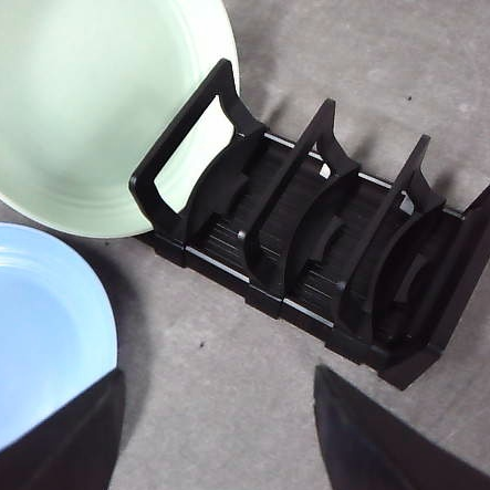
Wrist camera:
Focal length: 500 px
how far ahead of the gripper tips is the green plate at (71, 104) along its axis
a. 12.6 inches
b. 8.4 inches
b. 8.4 inches

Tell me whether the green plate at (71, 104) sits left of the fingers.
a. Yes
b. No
a. Yes

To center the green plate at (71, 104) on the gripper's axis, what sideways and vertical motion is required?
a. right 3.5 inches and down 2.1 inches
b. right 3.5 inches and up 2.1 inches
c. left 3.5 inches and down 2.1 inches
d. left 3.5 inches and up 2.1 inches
d. left 3.5 inches and up 2.1 inches

